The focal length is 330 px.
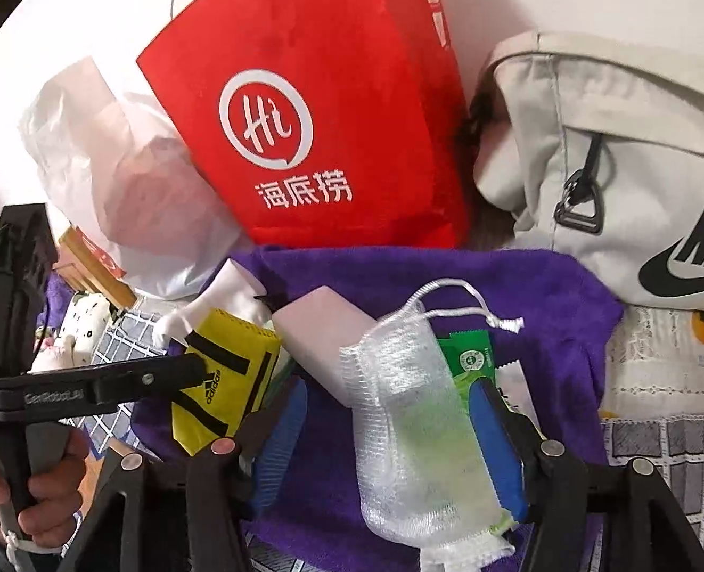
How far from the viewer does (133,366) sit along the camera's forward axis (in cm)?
13.4

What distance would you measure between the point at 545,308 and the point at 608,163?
0.331 feet

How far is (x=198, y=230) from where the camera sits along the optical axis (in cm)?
33.5

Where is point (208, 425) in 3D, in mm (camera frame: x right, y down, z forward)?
(-102, 95, 198)

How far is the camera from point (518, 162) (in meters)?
0.189

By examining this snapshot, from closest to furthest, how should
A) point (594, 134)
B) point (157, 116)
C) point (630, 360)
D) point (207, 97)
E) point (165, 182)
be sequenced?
point (594, 134) < point (630, 360) < point (207, 97) < point (165, 182) < point (157, 116)

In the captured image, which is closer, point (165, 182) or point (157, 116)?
point (165, 182)

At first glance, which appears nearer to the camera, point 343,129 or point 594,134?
point 594,134

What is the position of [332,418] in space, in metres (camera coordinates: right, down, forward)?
(-0.014, 0.089, 0.209)

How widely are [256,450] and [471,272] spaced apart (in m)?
0.189

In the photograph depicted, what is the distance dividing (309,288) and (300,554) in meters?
0.218

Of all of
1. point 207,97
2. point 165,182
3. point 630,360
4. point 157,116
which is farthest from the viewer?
point 157,116

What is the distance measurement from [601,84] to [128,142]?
40.4 centimetres

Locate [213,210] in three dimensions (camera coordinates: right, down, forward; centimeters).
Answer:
(-15.8, -8.5, 34.1)

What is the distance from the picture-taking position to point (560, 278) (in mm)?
177

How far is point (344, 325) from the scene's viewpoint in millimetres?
211

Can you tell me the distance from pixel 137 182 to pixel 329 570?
367 mm

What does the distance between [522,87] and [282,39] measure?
0.146 metres

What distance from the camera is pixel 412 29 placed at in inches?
5.84

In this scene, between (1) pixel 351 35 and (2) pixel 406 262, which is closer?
(1) pixel 351 35

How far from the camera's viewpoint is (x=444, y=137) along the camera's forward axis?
0.655 ft

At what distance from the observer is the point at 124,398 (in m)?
0.119

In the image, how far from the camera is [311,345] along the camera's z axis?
20.7 centimetres
